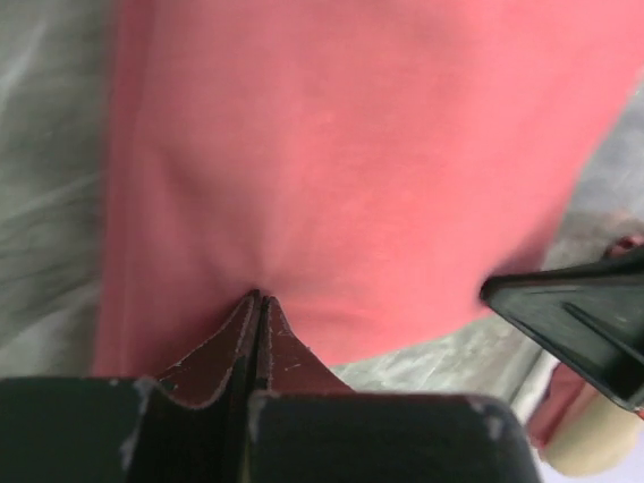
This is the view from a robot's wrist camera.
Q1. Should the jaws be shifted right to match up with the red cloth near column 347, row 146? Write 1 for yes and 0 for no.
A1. 1

